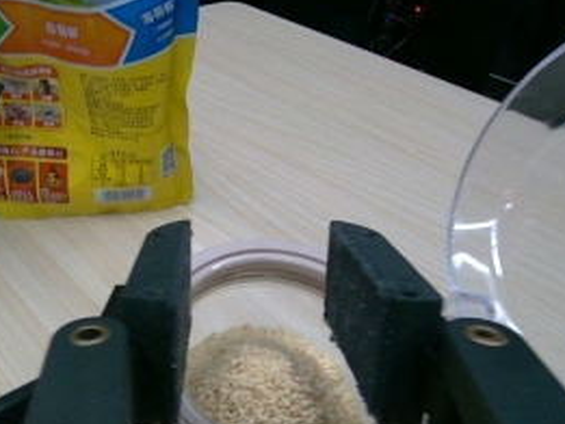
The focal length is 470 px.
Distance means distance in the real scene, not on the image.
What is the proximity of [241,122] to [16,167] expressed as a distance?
199 millimetres

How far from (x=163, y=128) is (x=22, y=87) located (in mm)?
77

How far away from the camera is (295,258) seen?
15.3 cm

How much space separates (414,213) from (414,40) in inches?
68.00

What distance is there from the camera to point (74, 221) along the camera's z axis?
27.7 centimetres

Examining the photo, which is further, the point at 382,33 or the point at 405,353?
the point at 382,33

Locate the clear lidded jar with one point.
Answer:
[271, 401]

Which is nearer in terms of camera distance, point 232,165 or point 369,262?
point 369,262

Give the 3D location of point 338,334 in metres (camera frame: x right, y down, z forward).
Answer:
(0.011, 0.026, 0.100)

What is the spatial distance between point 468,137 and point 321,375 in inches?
14.01

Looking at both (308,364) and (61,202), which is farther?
(61,202)

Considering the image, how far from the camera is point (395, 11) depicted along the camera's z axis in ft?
6.011

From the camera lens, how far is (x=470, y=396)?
0.065 metres

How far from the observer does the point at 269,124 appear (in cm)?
41.2

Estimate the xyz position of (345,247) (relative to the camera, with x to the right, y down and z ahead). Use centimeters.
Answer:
(1.2, 0.7, 9.8)

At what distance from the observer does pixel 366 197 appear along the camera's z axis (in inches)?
13.81

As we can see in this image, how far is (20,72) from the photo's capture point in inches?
9.00

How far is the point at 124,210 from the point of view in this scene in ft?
0.941
